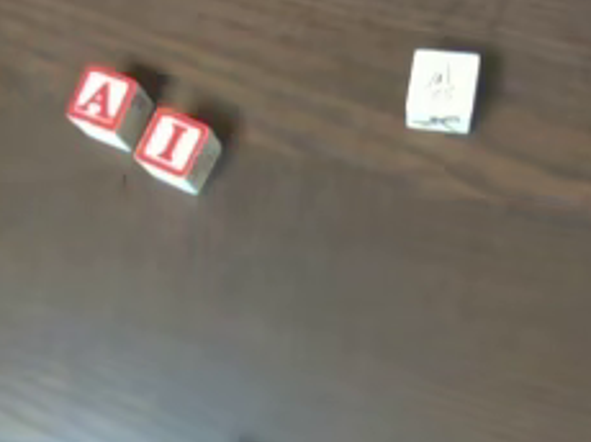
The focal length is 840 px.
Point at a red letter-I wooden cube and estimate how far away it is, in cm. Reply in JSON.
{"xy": [111, 109], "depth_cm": 42.5}
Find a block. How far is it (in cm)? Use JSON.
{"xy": [440, 70], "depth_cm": 39.3}
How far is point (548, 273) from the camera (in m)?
0.399
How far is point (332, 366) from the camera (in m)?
0.416
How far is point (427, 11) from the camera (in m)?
0.428
